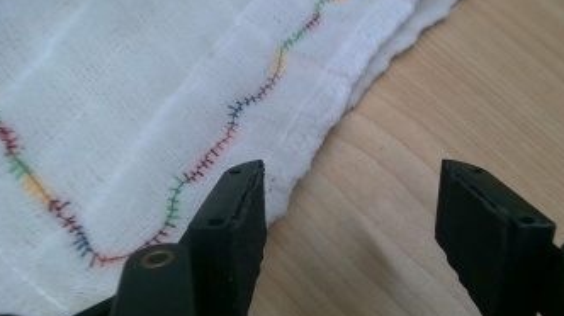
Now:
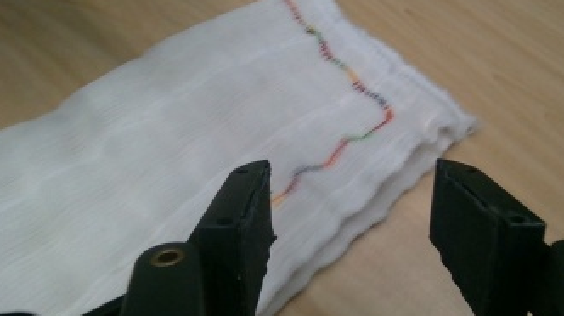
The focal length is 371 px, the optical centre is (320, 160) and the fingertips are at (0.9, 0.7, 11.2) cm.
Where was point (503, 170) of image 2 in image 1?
[536, 21]
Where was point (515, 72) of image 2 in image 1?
out of view
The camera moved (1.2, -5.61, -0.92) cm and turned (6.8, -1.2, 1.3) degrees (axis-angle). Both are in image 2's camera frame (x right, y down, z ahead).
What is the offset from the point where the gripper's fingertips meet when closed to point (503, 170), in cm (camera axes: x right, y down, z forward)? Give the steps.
In image 1: (536, 21)
Lens distortion: small
Corrected for the turn = (536, 21) rotated by (-6.8, 1.2, -1.3) degrees = (536, 63)
Disparity in y = 63 - 170 = -107 px
Pixels from centre = 63 - 160 = -97 px
Depth = (focal length × move down - pixels from centre × move ahead) / disparity = (371 × (-5.61) - (-97) × (-0.92)) / (-107) = (-2081.31 - 89.24) / (-107) = -2170.55 / (-107) = 20.3 cm
Right of the camera = (x - centre x) × depth / focal length = (503 - 320) × 20.3 / 371 = 10.0 cm
Down from the camera = (y - centre y) × depth / focal length = (170 - 160) × 20.3 / 371 = 0.5 cm
From the fingertips = (right, down, depth) - fingertips = (10.0, 0.5, 20.3) - (0.9, 0.7, 11.2) = (9.1, -0.2, 9.1) cm
Is that point where the fingertips would close? no
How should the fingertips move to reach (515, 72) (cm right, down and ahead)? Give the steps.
In image 1: out of view, so can't triangulate
Estimated depth ≈ 24.4 cm
Right of the camera ≈ 13.0 cm
Down from the camera ≈ -5.9 cm
From the fingertips = (right, down, depth) - fingertips = (13.0, -5.9, 24.4) - (0.9, 0.7, 11.2) = (12.1, -6.6, 13.2) cm
Is that point where the fingertips would close? no
